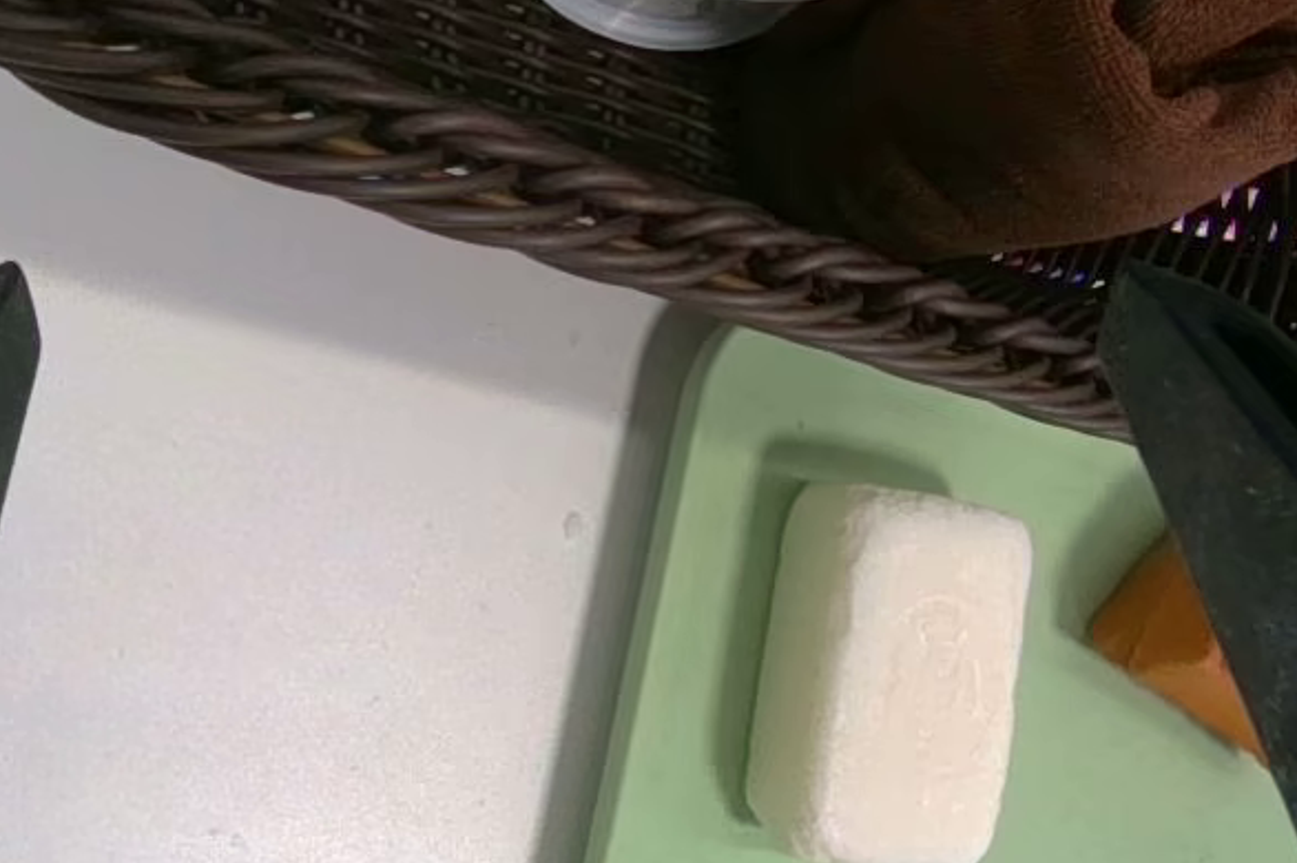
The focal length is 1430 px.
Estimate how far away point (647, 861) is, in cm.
31.6
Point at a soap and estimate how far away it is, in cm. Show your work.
Pixel: (888, 676)
Edges: (761, 663), (1015, 698)
Size in pixels = √((1015 - 761)² + (698 - 663)²) = 256 px
Actual size ≈ 6.1 cm
Distance = focal length × actual size / size in pixels = 1430 × 6.1 / 256 = 34.1 cm
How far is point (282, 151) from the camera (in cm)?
18.5
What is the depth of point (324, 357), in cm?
29.2
